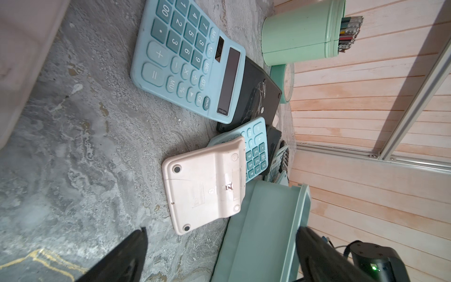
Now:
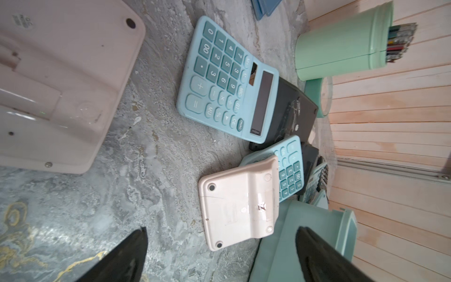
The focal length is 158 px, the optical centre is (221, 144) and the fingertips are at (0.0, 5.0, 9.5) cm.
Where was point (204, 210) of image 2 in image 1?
[169, 193]
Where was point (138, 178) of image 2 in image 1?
[83, 160]
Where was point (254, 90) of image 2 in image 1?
[221, 67]
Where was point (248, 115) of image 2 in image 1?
[214, 93]
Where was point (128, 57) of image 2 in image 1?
[56, 1]
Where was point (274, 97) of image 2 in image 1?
[241, 76]
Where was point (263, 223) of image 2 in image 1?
[230, 203]
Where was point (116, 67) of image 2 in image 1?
[36, 9]
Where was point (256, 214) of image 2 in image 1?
[223, 194]
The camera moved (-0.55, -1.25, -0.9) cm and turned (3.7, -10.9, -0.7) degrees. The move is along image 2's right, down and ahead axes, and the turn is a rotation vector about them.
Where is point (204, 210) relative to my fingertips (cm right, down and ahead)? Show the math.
Match in image 1: (169, 193)
Lens distortion: small
With the camera's turn undone = (169, 193) rotated by (-3.7, 10.9, 0.7) degrees = (199, 202)
Shift in y = 202 − 210 = -8 px, too small to triangulate
Estimated depth ≈ 22.4 cm
Right of the camera ≈ -2.4 cm
Down from the camera ≈ 8.7 cm
From the fingertips = (right, down, depth) − fingertips = (-2.4, 8.7, 22.4) − (0.0, 5.0, 9.5) = (-2.4, 3.7, 12.9) cm
Between the fingers? no
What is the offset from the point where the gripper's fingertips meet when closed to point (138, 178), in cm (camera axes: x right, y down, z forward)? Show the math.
Match in image 1: (83, 160)
Lens distortion: small, but non-square pixels can throw off triangulation
Estimated depth ≈ 16.7 cm
Right of the camera ≈ -8.8 cm
Down from the camera ≈ 3.3 cm
From the fingertips = (right, down, depth) − fingertips = (-8.8, 3.3, 16.7) − (0.0, 5.0, 9.5) = (-8.8, -1.7, 7.2) cm
Between the fingers? no
